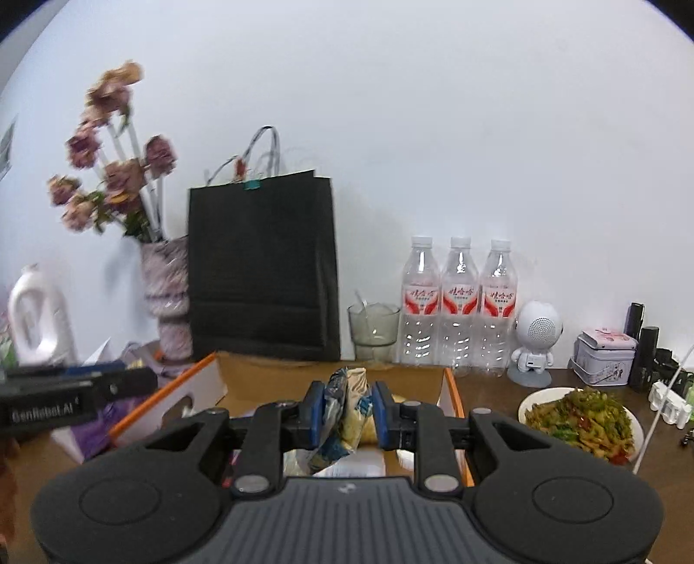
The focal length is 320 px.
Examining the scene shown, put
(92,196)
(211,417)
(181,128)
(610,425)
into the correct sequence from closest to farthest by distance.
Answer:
(211,417) < (610,425) < (92,196) < (181,128)

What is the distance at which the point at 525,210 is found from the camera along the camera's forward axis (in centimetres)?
46.3

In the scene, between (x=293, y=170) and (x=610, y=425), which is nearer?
(x=610, y=425)

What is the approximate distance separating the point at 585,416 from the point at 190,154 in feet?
2.702

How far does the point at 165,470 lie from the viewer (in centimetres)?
5.4

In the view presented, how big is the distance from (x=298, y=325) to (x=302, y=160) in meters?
0.299

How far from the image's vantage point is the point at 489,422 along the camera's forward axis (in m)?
0.080

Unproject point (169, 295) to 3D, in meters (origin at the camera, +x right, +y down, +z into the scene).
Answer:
(-0.339, -0.031, 0.547)

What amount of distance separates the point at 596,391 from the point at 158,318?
72.9 cm

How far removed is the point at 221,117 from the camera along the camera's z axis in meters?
0.543

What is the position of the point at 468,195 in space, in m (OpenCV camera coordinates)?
(0.199, -0.194, 0.483)

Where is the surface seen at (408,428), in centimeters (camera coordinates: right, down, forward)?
(1.8, 3.5, 9.3)

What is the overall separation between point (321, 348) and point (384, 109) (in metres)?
0.418

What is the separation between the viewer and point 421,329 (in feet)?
1.673

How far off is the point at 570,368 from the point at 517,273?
0.713ft

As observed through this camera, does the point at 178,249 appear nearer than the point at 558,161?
No

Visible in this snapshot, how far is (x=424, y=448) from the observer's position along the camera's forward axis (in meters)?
0.070

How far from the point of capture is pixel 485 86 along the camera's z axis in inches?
16.39

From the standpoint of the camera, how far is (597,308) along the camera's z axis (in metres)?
0.468

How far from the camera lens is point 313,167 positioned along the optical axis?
0.533 m

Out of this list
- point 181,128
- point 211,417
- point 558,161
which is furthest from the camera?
point 181,128

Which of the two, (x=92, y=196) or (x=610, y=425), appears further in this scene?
(x=92, y=196)

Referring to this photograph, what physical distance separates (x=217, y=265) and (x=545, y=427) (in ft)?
1.750
